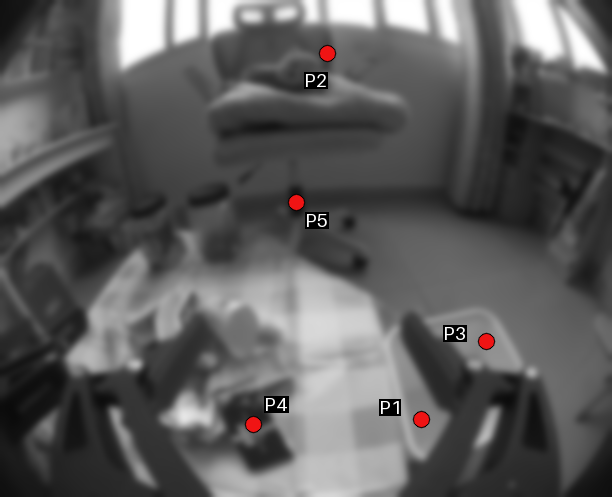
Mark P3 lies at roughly 12.3 inches from the camera.
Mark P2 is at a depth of 28.6 inches.
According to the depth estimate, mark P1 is 13.4 inches from the camera.
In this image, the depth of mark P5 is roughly 34.2 inches.
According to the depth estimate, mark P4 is 7.9 inches from the camera.
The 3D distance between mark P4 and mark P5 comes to 30.0 inches.
